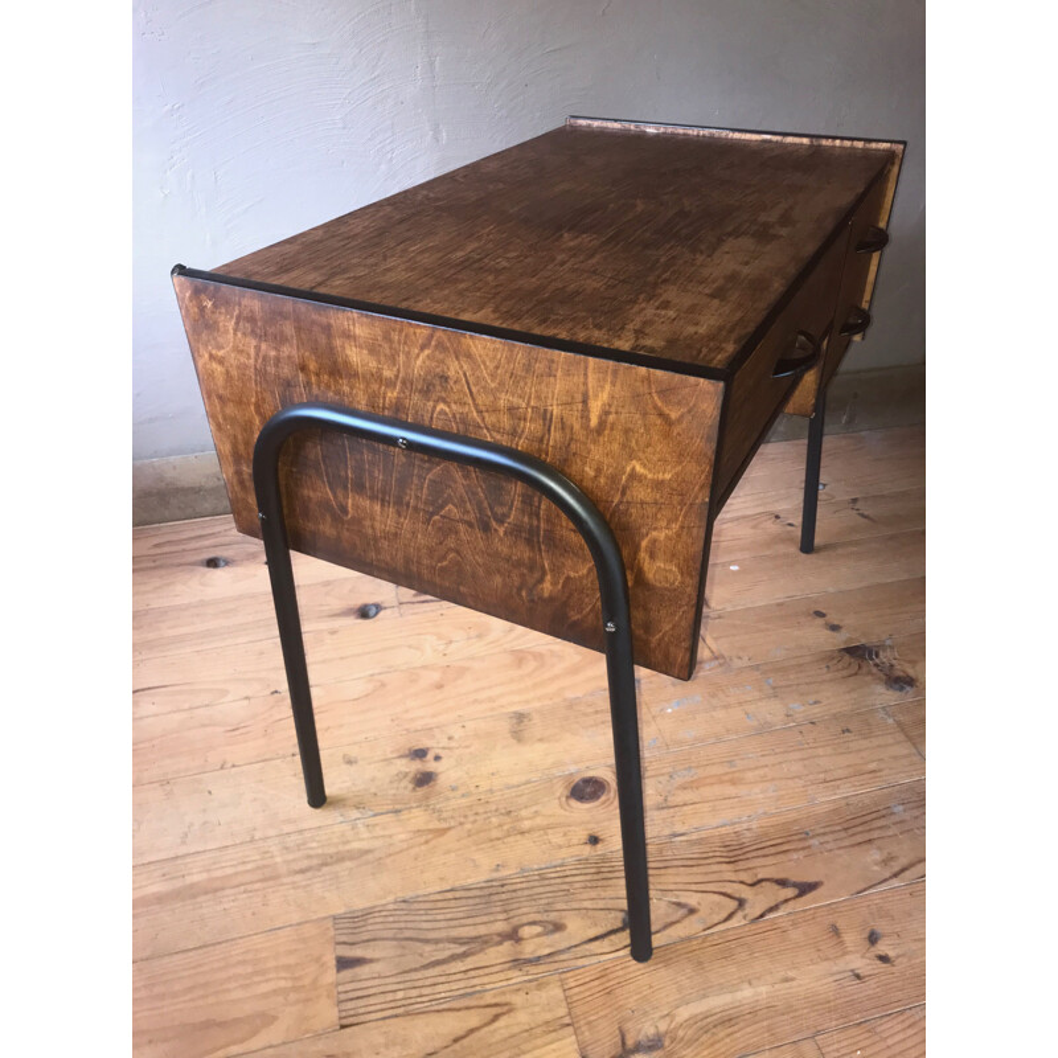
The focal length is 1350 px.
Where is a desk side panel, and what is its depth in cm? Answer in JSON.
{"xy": [452, 501], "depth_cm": 134.1}
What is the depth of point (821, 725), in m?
1.93
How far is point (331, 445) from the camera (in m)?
1.38
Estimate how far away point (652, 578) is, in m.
1.28
